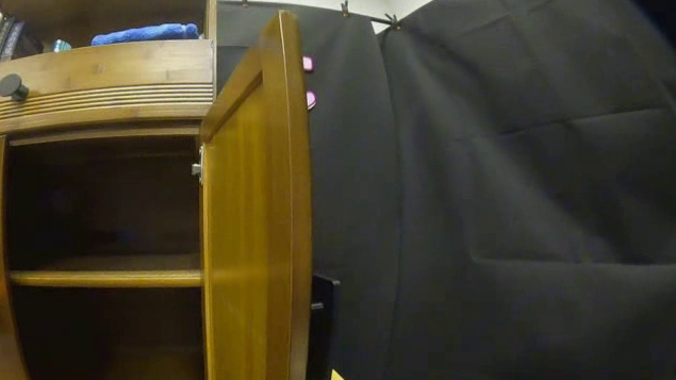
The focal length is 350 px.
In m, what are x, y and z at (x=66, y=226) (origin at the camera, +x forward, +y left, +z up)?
(0.560, 0.576, -0.067)

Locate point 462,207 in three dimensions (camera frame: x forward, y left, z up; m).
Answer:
(1.090, -0.420, -0.045)

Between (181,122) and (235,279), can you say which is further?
(181,122)

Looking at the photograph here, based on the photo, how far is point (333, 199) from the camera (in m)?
1.124

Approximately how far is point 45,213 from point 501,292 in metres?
1.239

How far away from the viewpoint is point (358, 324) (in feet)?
3.635

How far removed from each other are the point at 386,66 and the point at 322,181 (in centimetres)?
65.9

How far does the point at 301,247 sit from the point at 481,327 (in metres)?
1.018

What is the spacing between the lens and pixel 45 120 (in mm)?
342

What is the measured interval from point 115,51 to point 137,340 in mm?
750

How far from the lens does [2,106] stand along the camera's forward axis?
1.025 feet

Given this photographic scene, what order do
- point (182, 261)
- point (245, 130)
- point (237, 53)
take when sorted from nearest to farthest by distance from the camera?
point (245, 130), point (182, 261), point (237, 53)

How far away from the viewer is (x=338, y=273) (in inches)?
43.18

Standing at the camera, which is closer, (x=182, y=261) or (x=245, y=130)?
(x=245, y=130)

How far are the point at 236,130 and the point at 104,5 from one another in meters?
0.684

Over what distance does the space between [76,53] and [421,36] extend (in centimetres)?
124.1

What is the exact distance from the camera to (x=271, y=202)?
7.55 inches

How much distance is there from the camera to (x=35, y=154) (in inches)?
15.60

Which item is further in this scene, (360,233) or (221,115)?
(360,233)

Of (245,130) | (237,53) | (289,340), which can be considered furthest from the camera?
(237,53)

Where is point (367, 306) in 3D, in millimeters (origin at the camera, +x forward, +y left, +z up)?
(1128, -121, -445)

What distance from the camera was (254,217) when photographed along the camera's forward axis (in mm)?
230

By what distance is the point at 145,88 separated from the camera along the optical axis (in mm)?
411
